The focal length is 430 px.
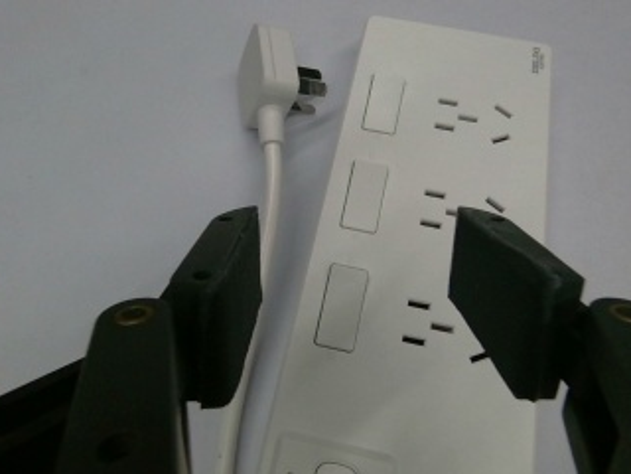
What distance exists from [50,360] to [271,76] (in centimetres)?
14.1

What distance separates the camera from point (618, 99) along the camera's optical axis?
0.20 m

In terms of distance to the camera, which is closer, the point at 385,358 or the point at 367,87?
the point at 385,358

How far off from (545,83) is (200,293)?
170mm

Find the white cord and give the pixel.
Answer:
(269, 198)

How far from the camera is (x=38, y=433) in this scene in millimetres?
65

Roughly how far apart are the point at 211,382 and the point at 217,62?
7.05 inches

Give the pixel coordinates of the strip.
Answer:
(444, 245)

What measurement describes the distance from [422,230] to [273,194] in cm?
5.9

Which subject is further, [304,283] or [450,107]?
[450,107]

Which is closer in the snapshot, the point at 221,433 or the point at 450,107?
the point at 221,433

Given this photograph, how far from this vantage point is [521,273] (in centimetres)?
8.0

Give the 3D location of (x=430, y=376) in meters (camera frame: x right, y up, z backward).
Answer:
(0.038, -0.046, -0.139)

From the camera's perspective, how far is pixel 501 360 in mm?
86

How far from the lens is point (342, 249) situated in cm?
15.5

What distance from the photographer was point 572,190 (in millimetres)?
184

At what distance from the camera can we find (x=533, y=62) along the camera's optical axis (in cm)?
17.9

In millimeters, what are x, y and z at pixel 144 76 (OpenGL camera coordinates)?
(-84, 79, -212)

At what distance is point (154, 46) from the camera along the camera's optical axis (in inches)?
8.57
